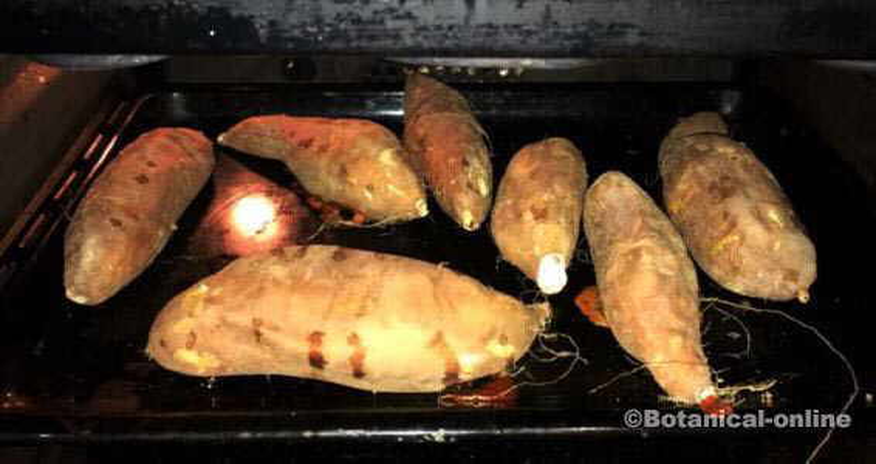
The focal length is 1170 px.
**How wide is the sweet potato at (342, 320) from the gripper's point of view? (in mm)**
Roughly 68 millimeters

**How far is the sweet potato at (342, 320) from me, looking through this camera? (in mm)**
Roughly 586 millimeters

